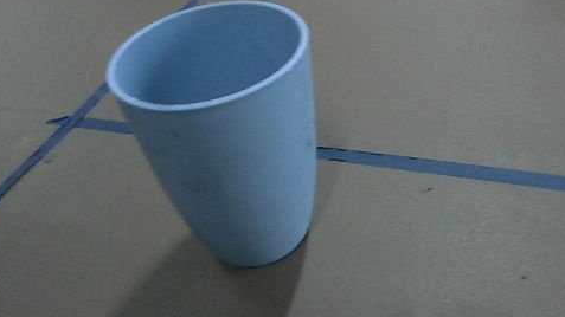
How long is the cup at x=211, y=85? Give it in cm. Answer in JSON. Answer: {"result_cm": 11.8}
Compared to 3 cm, is the cup at x=211, y=85 wider? Answer in JSON. Answer: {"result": true}
What's the distance to the cup at x=211, y=85 from the camera position? Give it in cm. Answer in JSON. Answer: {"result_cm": 26.0}
